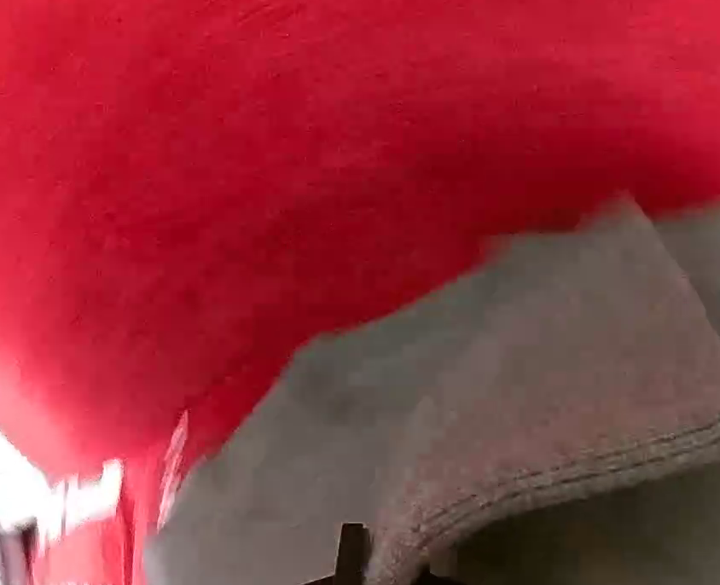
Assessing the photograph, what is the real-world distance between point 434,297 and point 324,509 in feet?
0.35

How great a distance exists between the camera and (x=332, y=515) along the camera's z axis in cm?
22.1

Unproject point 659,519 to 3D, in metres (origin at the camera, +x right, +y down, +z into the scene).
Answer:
(0.086, 0.061, 0.123)

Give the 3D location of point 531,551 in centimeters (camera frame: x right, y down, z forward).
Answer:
(5.3, 7.8, 14.4)

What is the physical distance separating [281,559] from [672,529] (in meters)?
0.19

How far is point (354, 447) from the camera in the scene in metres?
0.23

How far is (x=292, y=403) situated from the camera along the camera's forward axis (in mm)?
263

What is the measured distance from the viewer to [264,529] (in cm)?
25.4

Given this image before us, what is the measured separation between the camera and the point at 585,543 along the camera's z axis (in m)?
0.14

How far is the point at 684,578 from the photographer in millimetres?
111

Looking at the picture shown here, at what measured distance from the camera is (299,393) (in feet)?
0.85

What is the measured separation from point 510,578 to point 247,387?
0.18 metres

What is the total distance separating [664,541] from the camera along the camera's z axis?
0.394 ft

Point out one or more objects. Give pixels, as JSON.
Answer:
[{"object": "grey garment", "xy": [560, 424]}, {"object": "red cloth", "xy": [304, 125]}]
